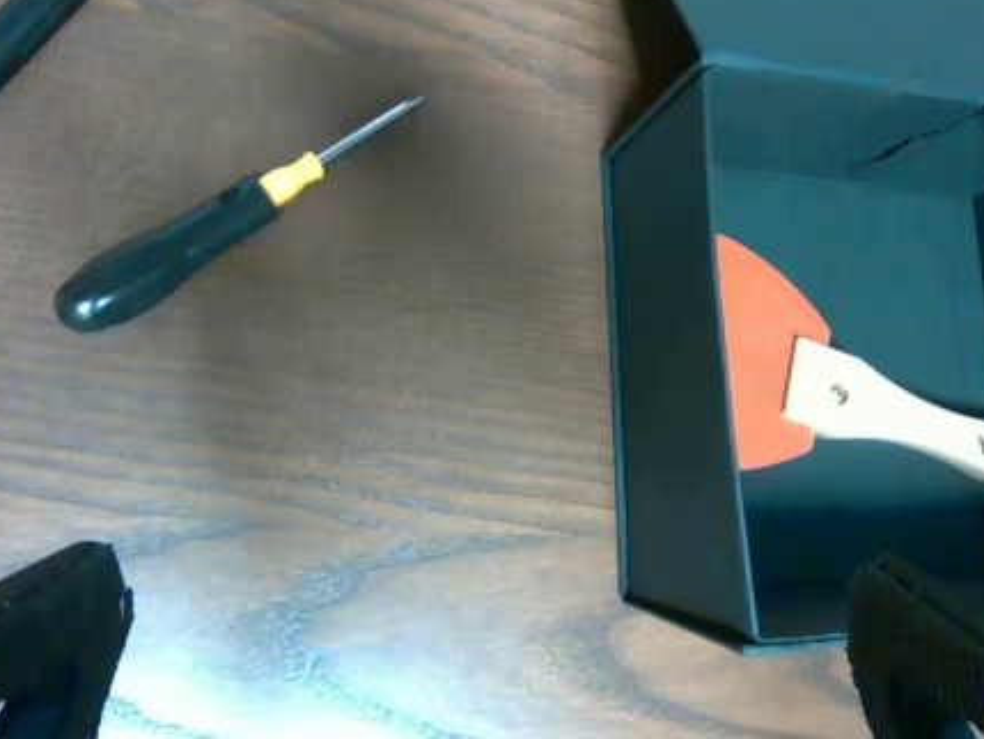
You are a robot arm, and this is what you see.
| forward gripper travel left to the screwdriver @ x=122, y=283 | 15.1 cm. |
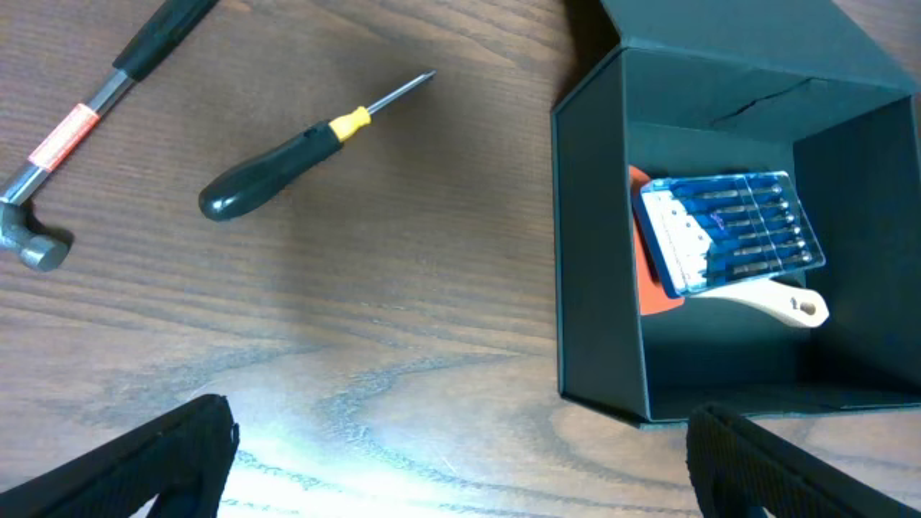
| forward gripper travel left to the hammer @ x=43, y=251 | 12.2 cm. |
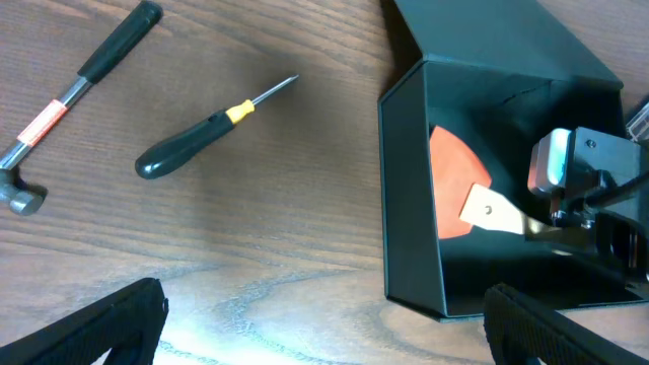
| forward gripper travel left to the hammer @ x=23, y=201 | 11.8 cm. |
